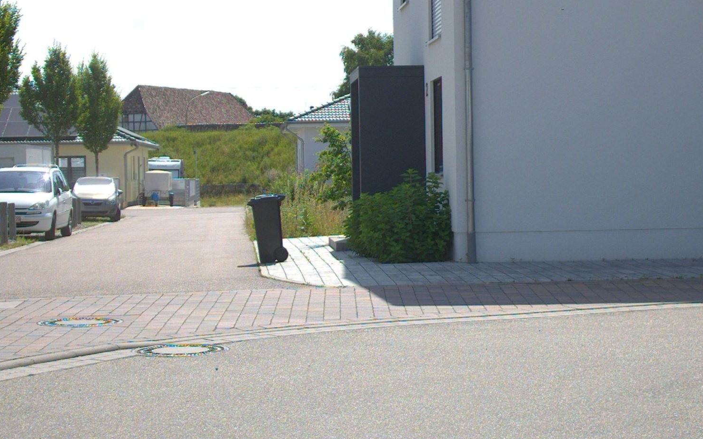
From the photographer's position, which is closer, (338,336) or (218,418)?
(218,418)

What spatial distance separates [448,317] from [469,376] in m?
3.84

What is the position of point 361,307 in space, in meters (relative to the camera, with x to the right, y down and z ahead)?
(0.10, 0.88, 16.32)

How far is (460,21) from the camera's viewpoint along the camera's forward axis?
22292 mm

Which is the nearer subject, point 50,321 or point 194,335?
point 194,335

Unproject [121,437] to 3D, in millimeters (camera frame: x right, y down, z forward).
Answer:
(-1302, 1226, 9260)

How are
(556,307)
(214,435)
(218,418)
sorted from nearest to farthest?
1. (214,435)
2. (218,418)
3. (556,307)

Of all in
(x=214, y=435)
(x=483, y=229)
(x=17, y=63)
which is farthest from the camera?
(x=17, y=63)

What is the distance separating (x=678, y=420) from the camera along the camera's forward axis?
993 centimetres

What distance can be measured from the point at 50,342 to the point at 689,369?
17.2ft

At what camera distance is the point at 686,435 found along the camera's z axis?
30.7 feet

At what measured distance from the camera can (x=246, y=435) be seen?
9.34 m

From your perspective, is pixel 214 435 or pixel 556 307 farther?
pixel 556 307

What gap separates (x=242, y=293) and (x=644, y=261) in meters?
6.14

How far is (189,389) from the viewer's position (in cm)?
1119

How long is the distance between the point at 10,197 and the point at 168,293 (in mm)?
20782

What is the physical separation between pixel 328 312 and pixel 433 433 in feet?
21.5

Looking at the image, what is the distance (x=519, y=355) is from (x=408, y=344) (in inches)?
45.6

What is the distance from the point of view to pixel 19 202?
34598 millimetres

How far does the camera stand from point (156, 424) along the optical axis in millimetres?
9635

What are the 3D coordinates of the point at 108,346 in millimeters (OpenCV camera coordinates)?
(-1981, 1034, 13357)

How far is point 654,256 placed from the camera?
21551mm

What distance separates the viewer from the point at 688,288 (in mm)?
17871
